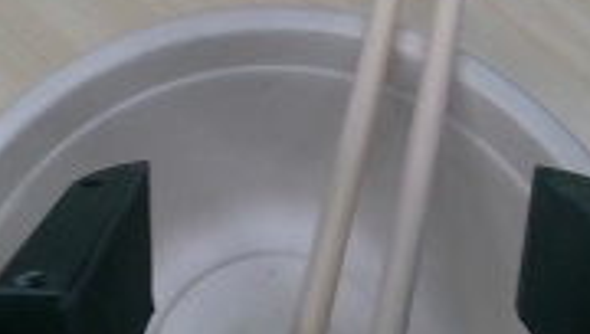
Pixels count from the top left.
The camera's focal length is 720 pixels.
distance camera the surface at (476, 165) That's 14.1 cm.
Is it more than 20 cm from the camera to the white bowl at (67, 145)? Answer yes or no. No
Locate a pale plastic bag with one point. I don't see a pale plastic bag.
